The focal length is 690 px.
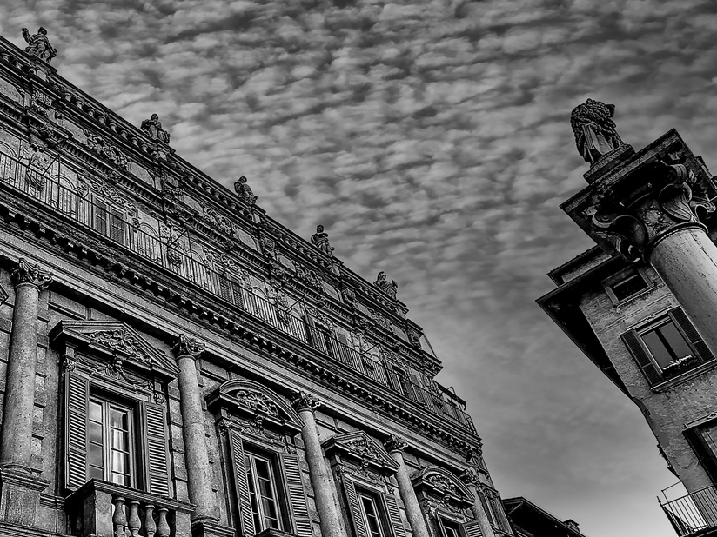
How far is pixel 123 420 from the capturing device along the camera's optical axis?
10932mm

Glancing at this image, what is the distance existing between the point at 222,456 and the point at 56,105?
9.40 meters

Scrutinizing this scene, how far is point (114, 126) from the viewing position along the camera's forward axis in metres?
17.1

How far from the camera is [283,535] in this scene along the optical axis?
1095 centimetres

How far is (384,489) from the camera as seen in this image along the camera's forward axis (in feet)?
51.8

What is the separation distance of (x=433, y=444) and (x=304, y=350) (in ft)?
17.8

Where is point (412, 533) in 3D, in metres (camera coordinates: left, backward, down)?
(-1.19, -15.65, 6.05)

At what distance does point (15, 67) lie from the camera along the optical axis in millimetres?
15388

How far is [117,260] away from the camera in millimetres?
12341

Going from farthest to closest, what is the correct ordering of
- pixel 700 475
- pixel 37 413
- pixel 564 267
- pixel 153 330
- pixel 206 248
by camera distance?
pixel 564 267 > pixel 700 475 > pixel 206 248 > pixel 153 330 > pixel 37 413

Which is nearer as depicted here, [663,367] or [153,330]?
[153,330]

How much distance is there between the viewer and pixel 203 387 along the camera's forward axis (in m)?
12.9

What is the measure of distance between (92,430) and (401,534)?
7.91 metres

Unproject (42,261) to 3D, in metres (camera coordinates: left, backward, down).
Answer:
(5.38, -11.15, -0.14)

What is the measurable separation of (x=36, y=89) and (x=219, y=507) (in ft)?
35.0

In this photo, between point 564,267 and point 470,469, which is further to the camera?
point 564,267

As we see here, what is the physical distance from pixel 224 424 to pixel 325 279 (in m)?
10.3

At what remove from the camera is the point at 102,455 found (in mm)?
10056

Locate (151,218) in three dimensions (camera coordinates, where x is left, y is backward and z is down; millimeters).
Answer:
(4851, -15781, -1170)

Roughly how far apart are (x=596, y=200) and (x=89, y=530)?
8.50 m

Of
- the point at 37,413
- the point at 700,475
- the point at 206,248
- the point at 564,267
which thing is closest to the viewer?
the point at 37,413

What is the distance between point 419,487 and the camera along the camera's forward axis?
17149 millimetres

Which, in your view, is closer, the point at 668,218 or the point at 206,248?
the point at 668,218
